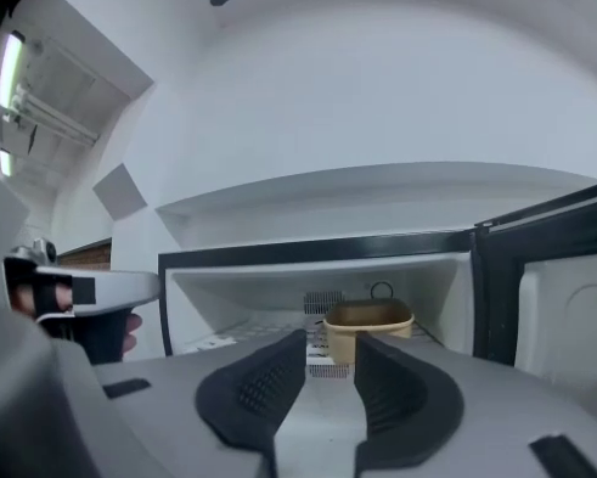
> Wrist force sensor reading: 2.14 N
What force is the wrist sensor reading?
2.14 N
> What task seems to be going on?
Moving a container in or out of a fridge
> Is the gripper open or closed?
Open
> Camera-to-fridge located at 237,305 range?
14.6in
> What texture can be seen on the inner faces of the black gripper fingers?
They have a textured pattern of small raised bumps or ridges.
